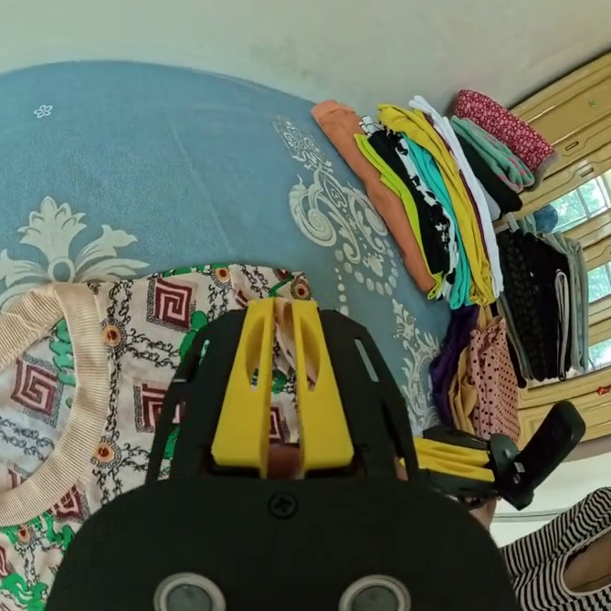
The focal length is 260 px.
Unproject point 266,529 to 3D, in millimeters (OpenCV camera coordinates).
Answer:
(-7, 46, 41)

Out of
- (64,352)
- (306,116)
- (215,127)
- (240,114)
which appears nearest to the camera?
(64,352)

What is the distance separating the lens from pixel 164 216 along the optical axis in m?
0.203

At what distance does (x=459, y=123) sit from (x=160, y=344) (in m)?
0.960

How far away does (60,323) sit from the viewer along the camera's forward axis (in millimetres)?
125

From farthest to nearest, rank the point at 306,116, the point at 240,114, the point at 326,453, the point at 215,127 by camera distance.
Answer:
the point at 306,116 > the point at 240,114 > the point at 215,127 > the point at 326,453

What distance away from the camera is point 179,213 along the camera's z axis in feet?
0.703

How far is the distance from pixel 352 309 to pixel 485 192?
2.292 ft

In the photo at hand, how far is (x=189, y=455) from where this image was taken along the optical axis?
5.7 cm

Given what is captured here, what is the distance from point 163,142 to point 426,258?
44.5cm

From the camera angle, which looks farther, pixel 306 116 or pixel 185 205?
pixel 306 116

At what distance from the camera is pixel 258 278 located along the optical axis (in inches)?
9.86

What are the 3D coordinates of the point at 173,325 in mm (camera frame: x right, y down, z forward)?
(-105, 15, 186)

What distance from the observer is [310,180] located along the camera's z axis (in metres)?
0.372

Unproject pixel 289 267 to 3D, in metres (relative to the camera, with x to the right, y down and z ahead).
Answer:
(-0.018, -0.043, 0.285)

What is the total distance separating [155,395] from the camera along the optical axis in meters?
0.161

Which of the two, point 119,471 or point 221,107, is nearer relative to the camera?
point 119,471

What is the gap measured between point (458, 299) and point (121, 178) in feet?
1.672

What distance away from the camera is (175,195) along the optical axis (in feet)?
0.708

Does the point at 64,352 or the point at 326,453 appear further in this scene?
the point at 64,352

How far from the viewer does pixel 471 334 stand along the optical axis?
44.6 cm

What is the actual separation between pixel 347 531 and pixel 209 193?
28.4 centimetres

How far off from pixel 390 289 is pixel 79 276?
405mm
